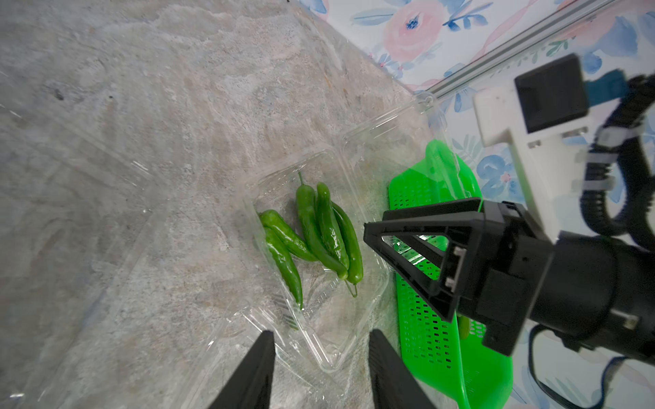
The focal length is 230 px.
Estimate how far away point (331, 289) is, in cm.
28.3
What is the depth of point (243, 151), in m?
0.239
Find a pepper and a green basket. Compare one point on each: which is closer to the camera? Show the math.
Pepper: at (271, 219), depth ≈ 21.9 cm
Green basket: at (451, 354), depth ≈ 27.6 cm
Compare the depths: 21.9 < 27.6
Closer: pepper
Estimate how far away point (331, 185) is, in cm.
32.1
